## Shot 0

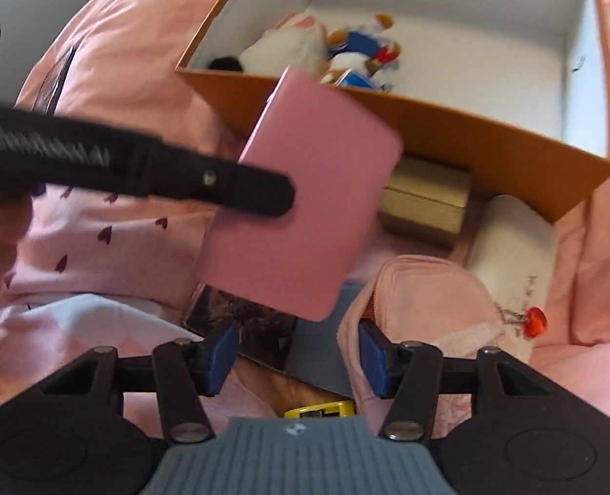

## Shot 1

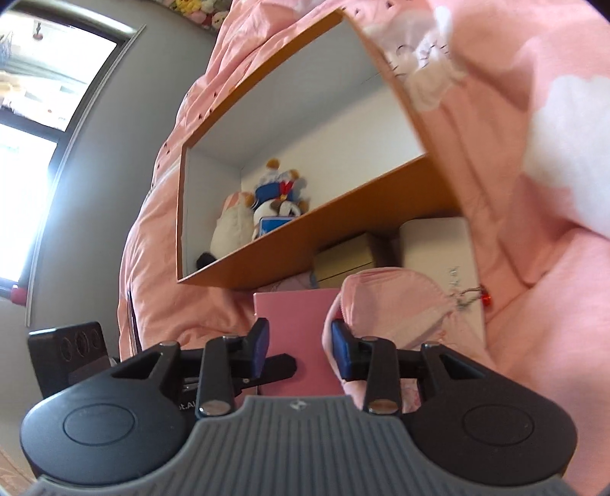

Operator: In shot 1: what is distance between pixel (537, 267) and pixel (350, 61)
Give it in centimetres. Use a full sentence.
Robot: The segment joining pixel (537, 267) and pixel (350, 61) has a length of 29.5 centimeters.
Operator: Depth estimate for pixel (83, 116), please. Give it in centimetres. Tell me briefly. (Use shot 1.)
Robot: Pixel (83, 116) sits 105.0 centimeters from the camera.
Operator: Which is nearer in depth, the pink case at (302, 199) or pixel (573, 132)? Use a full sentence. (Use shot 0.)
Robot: Of the pink case at (302, 199) and pixel (573, 132), nearest the camera position is the pink case at (302, 199).
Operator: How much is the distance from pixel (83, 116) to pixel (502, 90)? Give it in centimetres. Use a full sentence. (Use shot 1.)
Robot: Pixel (502, 90) lies at a distance from pixel (83, 116) of about 169.6 centimeters.
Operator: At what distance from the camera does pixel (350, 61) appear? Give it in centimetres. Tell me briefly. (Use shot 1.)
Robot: Looking through the camera, pixel (350, 61) is about 28.0 centimeters away.
